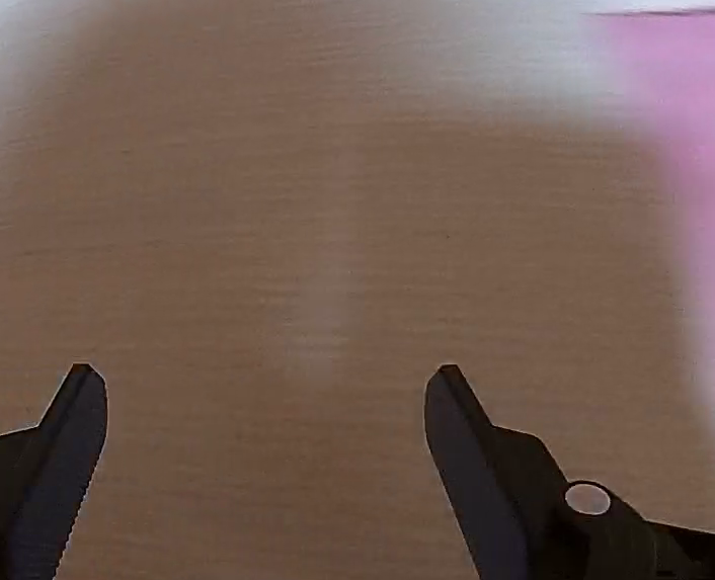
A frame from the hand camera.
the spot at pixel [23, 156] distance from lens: 21.7 cm
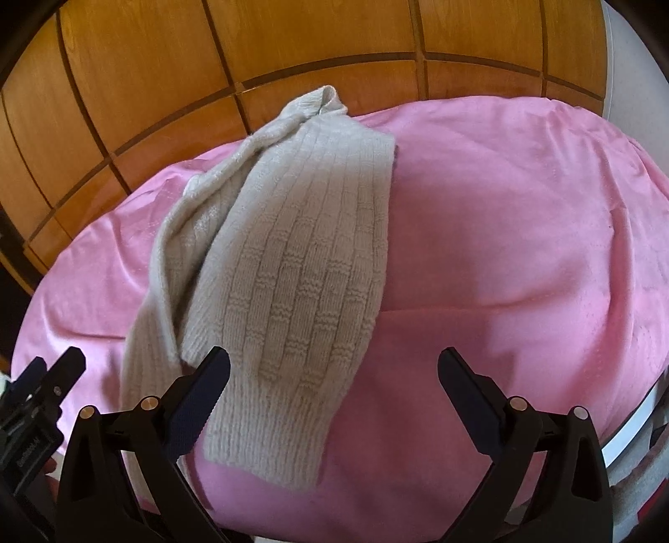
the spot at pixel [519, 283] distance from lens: 17.8 cm
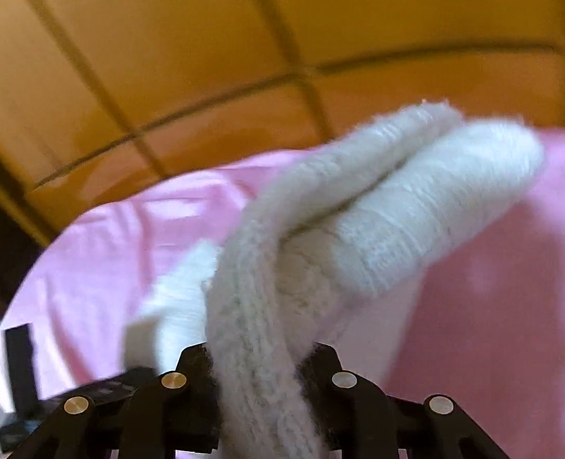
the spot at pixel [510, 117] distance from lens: 34.6 cm
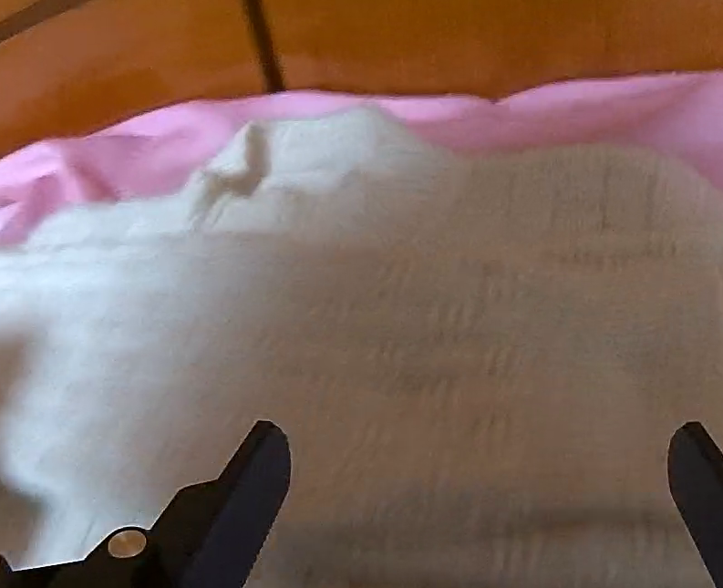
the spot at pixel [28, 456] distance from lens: 18.9 cm
